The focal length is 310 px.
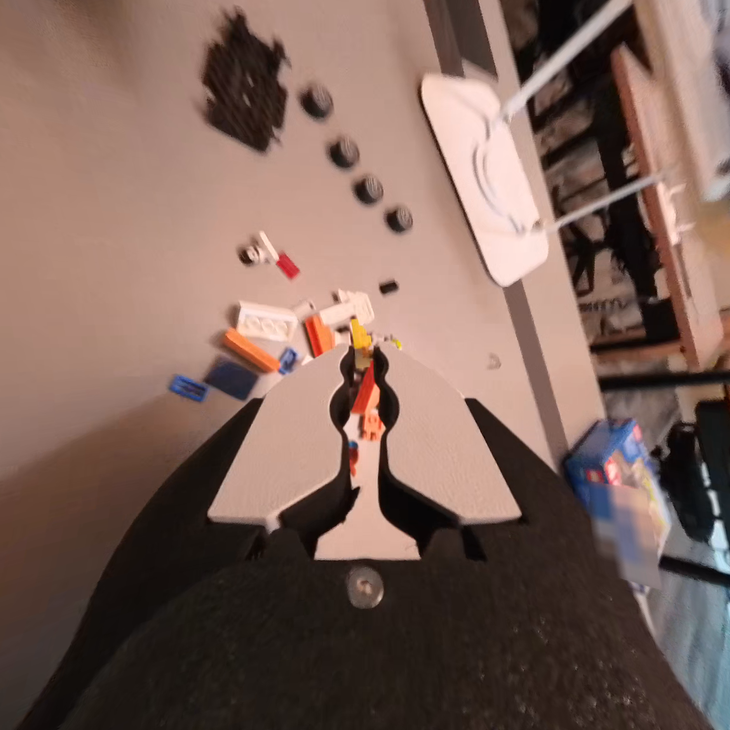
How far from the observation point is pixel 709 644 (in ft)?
9.958

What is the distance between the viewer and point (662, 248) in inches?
45.58

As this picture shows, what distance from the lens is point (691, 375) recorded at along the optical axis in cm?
108.5

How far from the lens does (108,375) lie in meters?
0.142

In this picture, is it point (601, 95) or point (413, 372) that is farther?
point (601, 95)

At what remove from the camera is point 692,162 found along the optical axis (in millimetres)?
235

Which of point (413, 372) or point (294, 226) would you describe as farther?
point (294, 226)

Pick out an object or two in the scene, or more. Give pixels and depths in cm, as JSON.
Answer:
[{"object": "blue box", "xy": [613, 471], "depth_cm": 35.3}, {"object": "white tray", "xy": [484, 176], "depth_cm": 34.7}, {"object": "bench", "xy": [93, 237], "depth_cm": 14.6}]

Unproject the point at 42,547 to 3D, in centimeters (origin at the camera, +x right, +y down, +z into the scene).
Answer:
(-12.7, 7.2, 12.2)

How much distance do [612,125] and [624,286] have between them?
7.275 ft

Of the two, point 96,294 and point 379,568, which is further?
point 96,294

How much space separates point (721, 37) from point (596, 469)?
0.365m

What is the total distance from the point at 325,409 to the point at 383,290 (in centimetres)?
17.1

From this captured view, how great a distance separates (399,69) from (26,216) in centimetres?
32.7

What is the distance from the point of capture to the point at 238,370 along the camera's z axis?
6.75 inches

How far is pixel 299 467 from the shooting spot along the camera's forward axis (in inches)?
2.90

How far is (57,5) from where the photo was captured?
151 mm

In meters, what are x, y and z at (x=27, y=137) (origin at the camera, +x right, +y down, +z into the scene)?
(-0.148, -0.100, 0.137)
